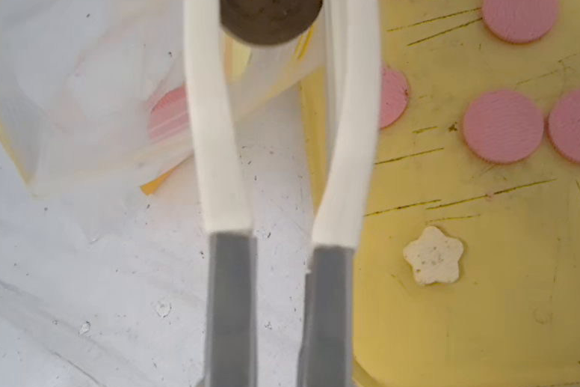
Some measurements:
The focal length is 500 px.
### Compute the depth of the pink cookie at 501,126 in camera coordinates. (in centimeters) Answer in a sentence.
The camera is 28.2 centimetres from the pink cookie at 501,126.

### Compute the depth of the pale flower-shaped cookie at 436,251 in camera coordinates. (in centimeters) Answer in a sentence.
The camera is 27.1 centimetres from the pale flower-shaped cookie at 436,251.

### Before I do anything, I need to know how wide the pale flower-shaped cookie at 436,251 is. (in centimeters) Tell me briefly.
Around 3.0 centimetres, I'd say.

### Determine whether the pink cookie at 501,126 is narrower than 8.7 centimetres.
Yep

